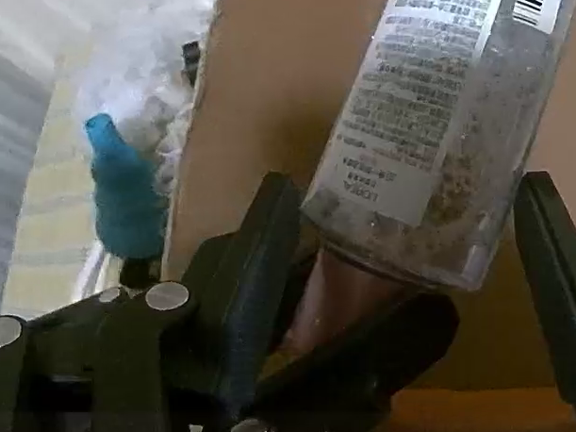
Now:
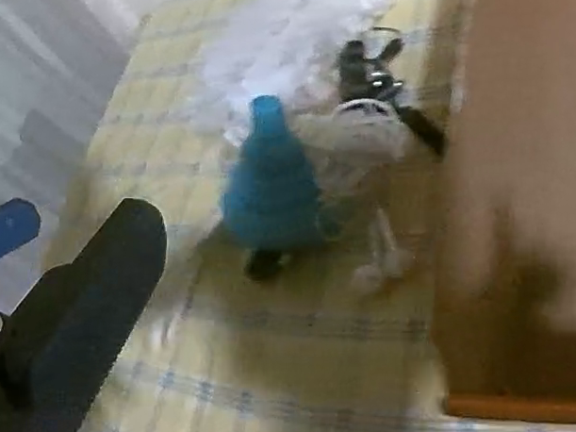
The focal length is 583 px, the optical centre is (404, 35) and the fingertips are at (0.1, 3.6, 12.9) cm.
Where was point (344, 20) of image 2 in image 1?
[187, 24]
